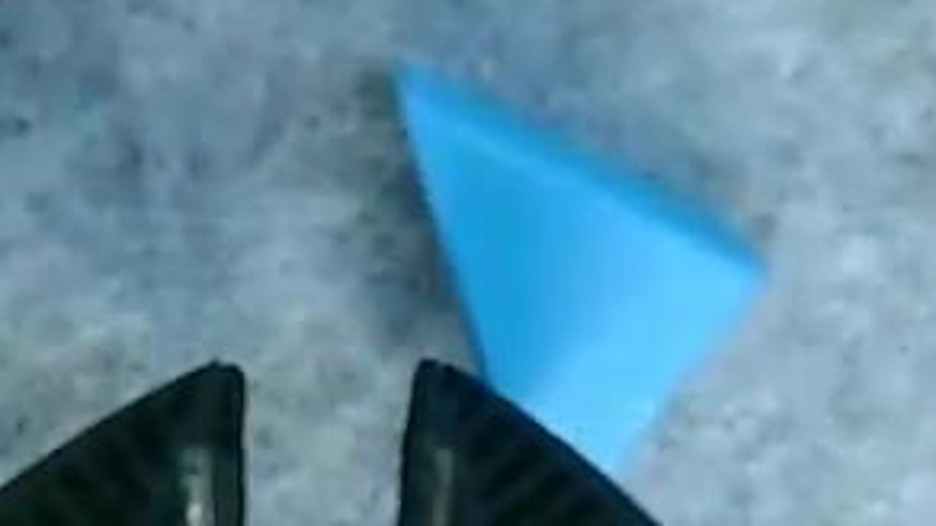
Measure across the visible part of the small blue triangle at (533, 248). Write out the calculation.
Physical span ≈ 2.9 cm
Endpoints: (417, 159), (691, 370)
Span in the image = √((691 − 417)² + (370 − 159)²) = 346 px
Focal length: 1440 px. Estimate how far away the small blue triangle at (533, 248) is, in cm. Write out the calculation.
Distance = focal length × physical span ÷ span in the image = 1440 × 2.9 ÷ 346 = 12.1 cm
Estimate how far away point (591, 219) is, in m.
0.116
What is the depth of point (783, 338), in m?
0.131
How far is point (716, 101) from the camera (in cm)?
12.3
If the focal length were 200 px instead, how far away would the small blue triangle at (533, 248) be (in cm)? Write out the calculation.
Distance = focal length × physical span ÷ span in the image = 200 × 2.9 ÷ 346 = 1.7 cm
